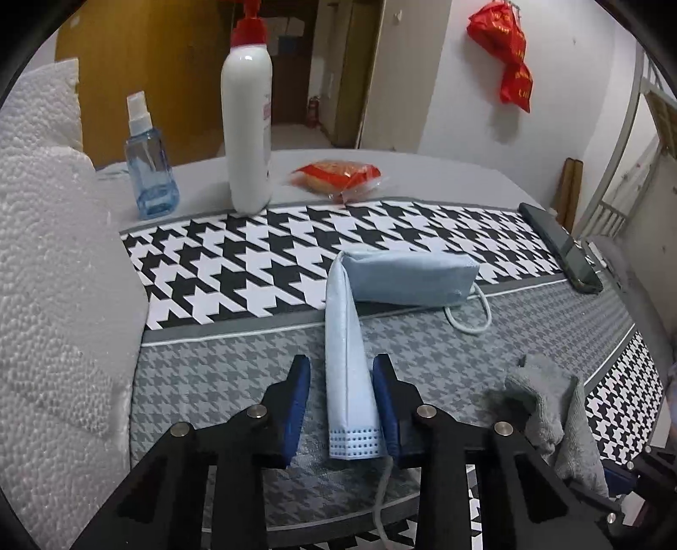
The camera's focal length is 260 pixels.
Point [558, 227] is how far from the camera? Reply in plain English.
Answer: The distance between the lens and point [558, 227] is 27.5 centimeters.
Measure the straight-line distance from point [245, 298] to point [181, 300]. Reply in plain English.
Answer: The distance from point [245, 298] to point [181, 300] is 4.5 centimeters.
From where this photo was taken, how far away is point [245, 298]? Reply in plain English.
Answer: The camera is separated from point [245, 298] by 15.5 centimeters.
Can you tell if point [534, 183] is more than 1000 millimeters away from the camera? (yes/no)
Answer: yes
